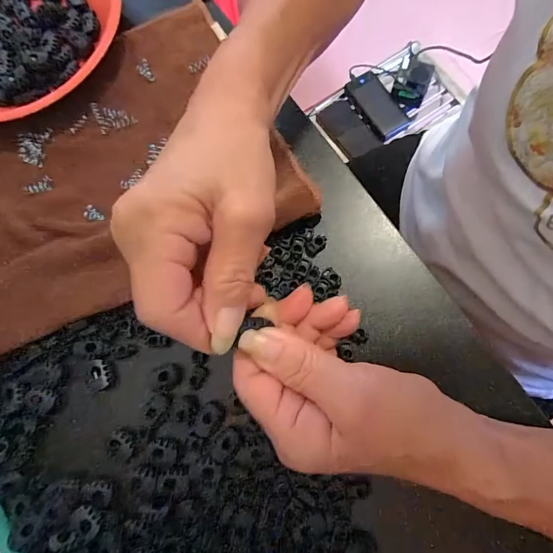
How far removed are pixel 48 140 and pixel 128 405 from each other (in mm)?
228

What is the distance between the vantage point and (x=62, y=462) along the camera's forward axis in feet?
0.798

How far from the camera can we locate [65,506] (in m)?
0.232

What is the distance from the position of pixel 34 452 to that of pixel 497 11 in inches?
42.00

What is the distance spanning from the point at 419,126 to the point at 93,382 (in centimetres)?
78.3

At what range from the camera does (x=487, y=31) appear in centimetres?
78.0

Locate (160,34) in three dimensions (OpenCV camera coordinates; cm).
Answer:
(-10.2, -21.3, 31.9)

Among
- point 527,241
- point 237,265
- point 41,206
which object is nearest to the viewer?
point 237,265

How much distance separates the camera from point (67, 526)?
8.93 inches

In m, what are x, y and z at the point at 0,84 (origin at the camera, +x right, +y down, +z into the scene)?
(-0.232, -0.162, 0.312)

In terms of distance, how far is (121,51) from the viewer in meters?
0.316

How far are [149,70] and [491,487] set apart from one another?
37.4cm

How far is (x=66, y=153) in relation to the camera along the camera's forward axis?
0.989 feet

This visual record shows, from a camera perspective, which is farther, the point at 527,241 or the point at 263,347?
the point at 527,241

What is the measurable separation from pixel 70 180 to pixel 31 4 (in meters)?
0.184

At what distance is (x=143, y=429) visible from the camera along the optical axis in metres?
0.246

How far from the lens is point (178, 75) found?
311mm

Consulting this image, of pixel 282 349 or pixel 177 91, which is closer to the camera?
pixel 282 349

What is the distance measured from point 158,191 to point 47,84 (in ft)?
0.846

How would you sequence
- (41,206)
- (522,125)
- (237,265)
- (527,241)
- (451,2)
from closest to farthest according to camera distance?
(237,265) < (522,125) < (527,241) < (41,206) < (451,2)

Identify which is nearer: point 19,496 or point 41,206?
point 19,496

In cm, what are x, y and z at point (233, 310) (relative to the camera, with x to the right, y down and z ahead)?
(-1.9, 1.6, 16.5)

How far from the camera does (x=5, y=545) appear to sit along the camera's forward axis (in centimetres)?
22.8
